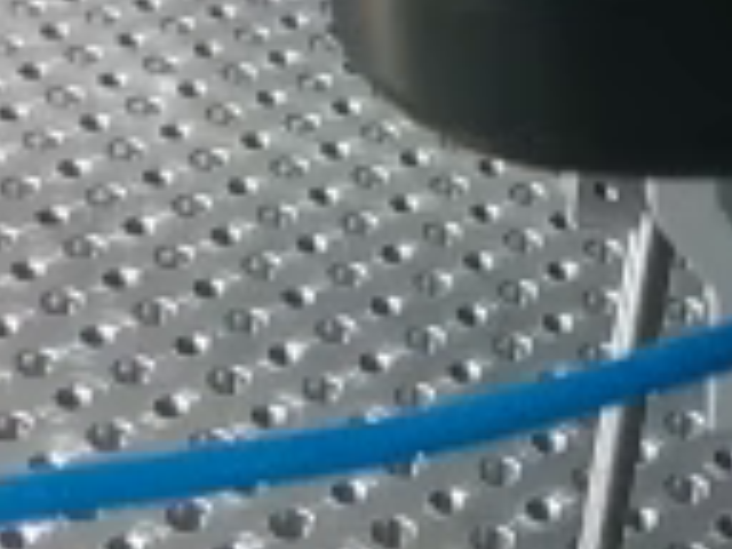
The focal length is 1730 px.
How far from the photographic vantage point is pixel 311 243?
1.403 feet

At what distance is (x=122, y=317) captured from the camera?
1.317 feet

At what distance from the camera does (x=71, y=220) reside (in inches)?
16.87

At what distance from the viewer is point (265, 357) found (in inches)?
15.50

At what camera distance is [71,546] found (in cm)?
34.9

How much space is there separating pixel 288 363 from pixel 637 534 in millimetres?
89

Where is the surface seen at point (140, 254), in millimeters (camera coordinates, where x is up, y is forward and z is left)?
(5, 419, 51)

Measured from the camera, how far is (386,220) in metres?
0.43

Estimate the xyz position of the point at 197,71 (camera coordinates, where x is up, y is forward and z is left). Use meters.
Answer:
(0.054, 0.480, 0.044)

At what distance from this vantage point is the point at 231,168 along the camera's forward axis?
17.59 inches

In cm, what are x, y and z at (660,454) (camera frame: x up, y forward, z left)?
(-3.9, 37.1, -6.3)

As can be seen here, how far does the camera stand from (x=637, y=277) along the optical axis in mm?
276

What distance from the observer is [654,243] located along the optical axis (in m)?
0.27
